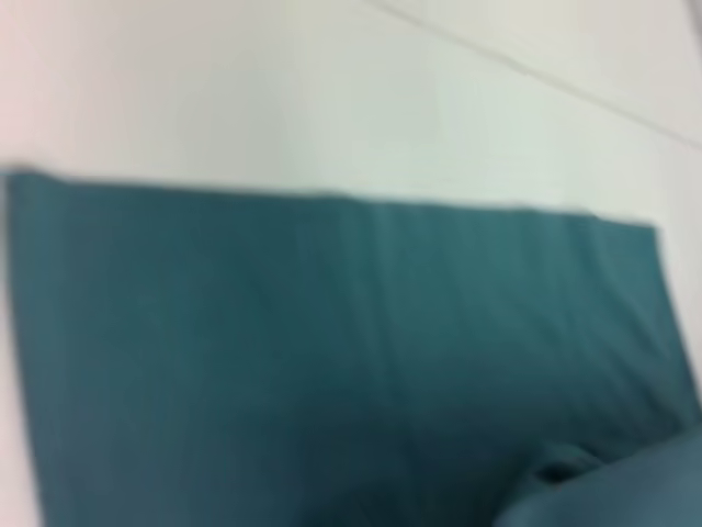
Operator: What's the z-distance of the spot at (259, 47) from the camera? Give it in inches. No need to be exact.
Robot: Roughly 14 in.
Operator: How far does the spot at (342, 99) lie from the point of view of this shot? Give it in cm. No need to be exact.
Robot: Roughly 38 cm from the viewpoint.
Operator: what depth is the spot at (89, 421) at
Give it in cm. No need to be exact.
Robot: Somewhere near 24 cm.
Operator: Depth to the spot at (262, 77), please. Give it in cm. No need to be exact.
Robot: The camera is 35 cm from the spot at (262, 77).
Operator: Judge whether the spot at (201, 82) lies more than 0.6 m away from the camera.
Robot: No.
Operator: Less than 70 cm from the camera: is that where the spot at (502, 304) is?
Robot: Yes.
